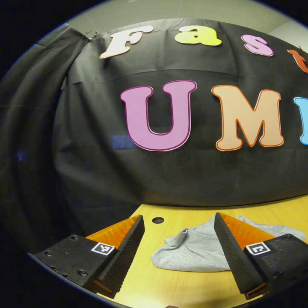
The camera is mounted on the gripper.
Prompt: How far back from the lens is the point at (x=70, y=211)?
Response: 59 cm

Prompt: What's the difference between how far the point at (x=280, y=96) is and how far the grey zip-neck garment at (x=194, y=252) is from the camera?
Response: 5 cm

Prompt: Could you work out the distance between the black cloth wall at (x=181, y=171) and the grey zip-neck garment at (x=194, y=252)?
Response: 36 cm

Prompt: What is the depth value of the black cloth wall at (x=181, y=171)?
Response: 54 cm

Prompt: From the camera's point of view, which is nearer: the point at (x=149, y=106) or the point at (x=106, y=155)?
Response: The point at (x=149, y=106)

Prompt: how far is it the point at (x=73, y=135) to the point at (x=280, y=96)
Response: 97 cm

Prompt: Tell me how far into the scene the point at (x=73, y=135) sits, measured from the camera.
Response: 56 cm

